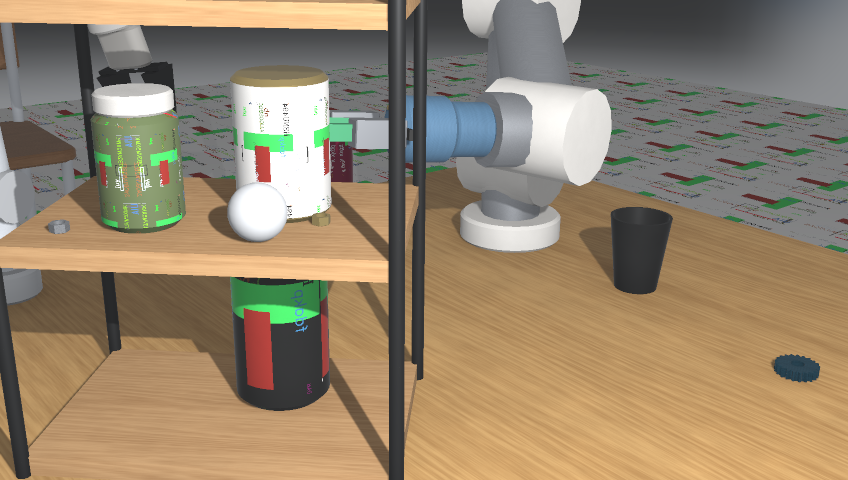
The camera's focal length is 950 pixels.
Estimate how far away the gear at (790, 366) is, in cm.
84.4
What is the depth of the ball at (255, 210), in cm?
67.6
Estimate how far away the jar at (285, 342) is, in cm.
78.8
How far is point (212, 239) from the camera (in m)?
0.691
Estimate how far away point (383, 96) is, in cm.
537.6
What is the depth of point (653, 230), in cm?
105.6
